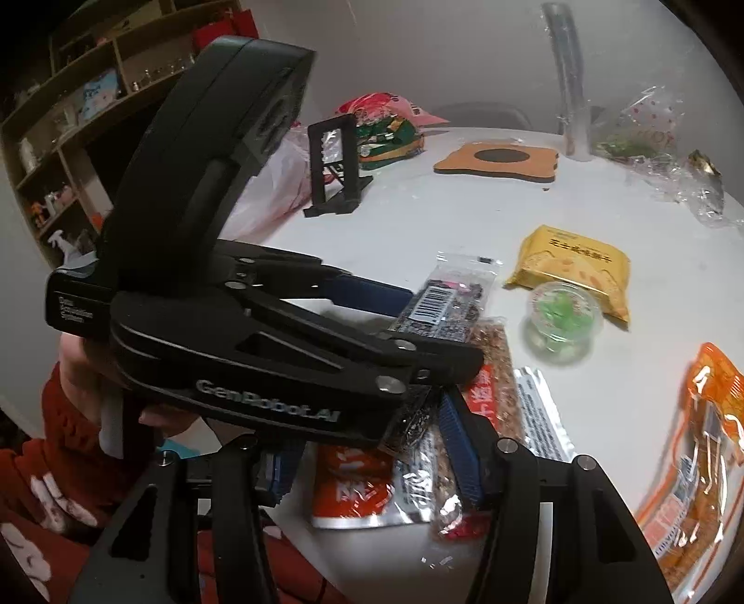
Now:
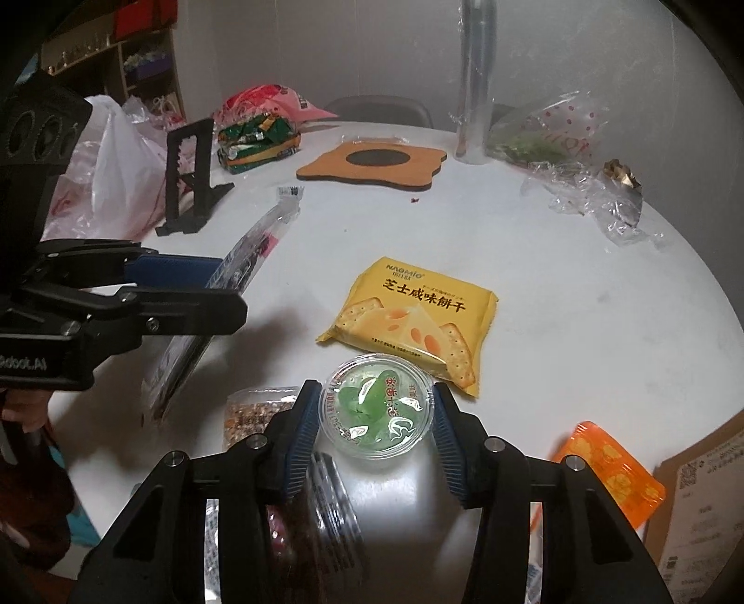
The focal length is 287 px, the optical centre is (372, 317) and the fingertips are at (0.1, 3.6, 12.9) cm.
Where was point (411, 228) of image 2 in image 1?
[550, 210]
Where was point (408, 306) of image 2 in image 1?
[572, 257]
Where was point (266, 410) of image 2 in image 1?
[487, 329]
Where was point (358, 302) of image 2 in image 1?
[535, 253]
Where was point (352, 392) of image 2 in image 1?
[548, 302]
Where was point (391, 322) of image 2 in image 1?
[563, 267]
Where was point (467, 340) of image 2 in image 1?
[617, 281]
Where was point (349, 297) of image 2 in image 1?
[522, 252]
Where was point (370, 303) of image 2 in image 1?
[544, 254]
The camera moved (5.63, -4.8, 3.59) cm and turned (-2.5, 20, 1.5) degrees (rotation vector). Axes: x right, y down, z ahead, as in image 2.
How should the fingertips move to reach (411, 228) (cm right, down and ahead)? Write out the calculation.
Same point in image 1: (550, 210)
Lens distortion: too large to triangulate
Estimated depth: about 25.6 cm
Right of the camera: about 3.6 cm
Down from the camera: about -8.2 cm
Offset = (right, down, depth) - fingertips = (3.6, -8.2, 25.6) - (0.1, 3.6, 12.9) = (3.5, -11.8, 12.7) cm
Between the fingers? no
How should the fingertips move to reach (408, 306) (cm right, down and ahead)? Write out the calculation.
Same point in image 1: (572, 257)
Lens distortion: too large to triangulate
Estimated depth: about 16.7 cm
Right of the camera = (x - centre x) * depth / focal length = (408 - 372) * 16.7 / 287 = 2.1 cm
Down from the camera = (y - centre y) * depth / focal length = (306 - 317) * 16.7 / 287 = -0.6 cm
Offset = (right, down, depth) - fingertips = (2.1, -0.6, 16.7) - (0.1, 3.6, 12.9) = (2.0, -4.2, 3.8) cm
Between the fingers? no
